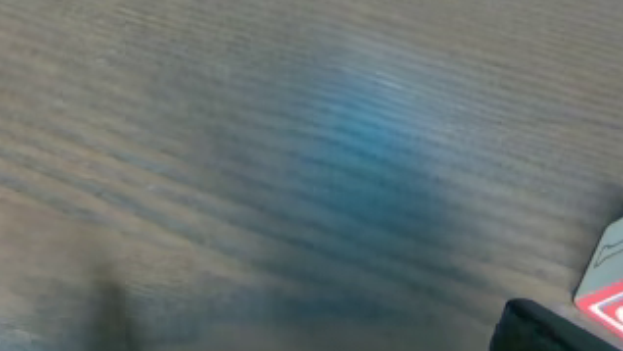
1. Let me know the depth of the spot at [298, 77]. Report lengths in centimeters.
Depth: 22.5 centimeters.
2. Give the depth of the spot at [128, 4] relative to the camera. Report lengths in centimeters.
Looks like 22.2 centimeters.
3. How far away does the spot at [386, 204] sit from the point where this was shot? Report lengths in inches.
That's 8.3 inches.
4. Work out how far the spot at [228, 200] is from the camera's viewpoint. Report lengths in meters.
Around 0.200 meters.
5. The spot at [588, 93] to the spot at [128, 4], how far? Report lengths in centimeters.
Roughly 17.1 centimeters in a straight line.
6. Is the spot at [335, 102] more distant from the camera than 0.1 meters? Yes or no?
Yes.
